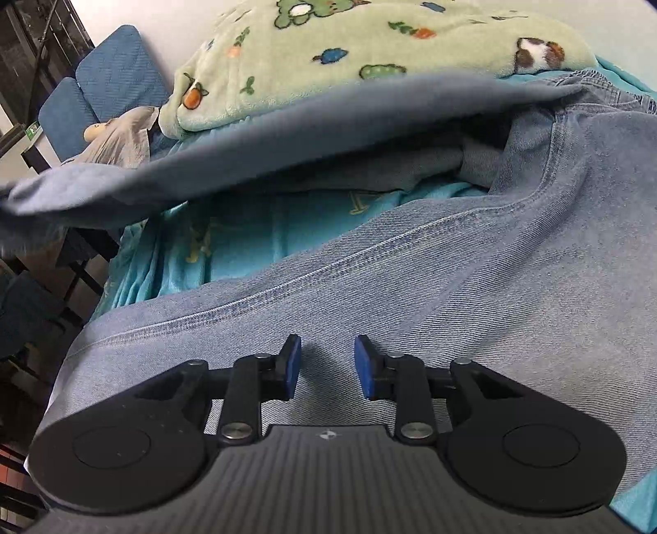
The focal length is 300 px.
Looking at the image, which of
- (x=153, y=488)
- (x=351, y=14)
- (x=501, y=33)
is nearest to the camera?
(x=153, y=488)

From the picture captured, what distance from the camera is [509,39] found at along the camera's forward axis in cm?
31.8

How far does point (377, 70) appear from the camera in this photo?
399mm

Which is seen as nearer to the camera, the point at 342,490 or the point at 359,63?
the point at 342,490

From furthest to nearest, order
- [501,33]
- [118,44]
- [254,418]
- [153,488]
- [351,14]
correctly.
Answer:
[118,44] → [351,14] → [501,33] → [254,418] → [153,488]

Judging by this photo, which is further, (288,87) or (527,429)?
(288,87)

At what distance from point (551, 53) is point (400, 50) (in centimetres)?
25.5

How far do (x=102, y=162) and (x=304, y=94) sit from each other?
670 millimetres

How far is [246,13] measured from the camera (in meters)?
0.52

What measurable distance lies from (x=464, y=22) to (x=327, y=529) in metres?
0.63

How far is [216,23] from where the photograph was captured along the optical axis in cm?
72.1

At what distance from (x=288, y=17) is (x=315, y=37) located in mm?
105

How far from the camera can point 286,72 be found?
454mm

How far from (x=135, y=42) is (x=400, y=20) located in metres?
0.99

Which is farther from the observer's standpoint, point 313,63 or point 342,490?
point 313,63

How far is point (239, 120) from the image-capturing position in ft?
1.70

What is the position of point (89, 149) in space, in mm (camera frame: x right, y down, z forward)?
(-757, -371, 696)

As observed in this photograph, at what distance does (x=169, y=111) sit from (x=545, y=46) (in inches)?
28.18

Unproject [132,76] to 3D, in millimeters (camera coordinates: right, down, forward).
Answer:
(-745, -720, 813)

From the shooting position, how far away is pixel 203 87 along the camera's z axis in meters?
0.51

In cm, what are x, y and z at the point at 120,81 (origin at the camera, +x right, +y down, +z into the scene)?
(-80.2, -70.9, 80.9)

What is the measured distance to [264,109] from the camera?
0.49 m

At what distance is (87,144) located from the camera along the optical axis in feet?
2.83
